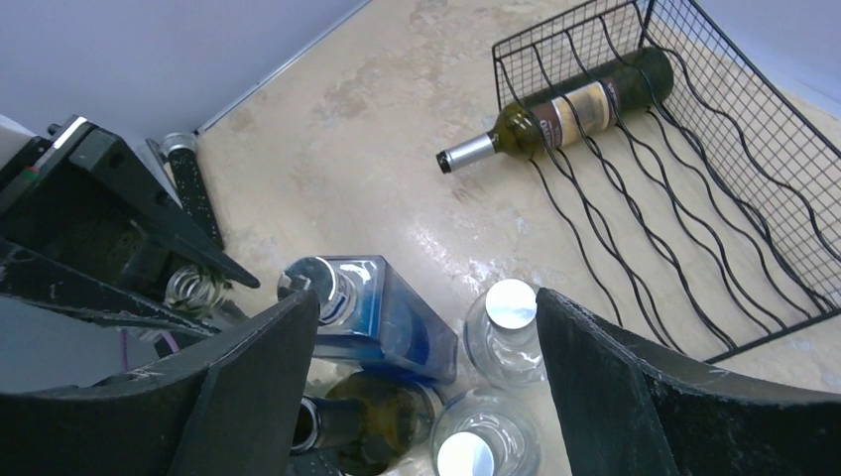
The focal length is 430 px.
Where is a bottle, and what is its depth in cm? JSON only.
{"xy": [515, 139], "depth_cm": 51.8}
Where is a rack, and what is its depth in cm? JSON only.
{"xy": [722, 143], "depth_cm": 52.0}
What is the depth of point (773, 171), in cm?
49.5
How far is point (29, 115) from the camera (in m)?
0.609
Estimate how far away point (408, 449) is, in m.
0.303
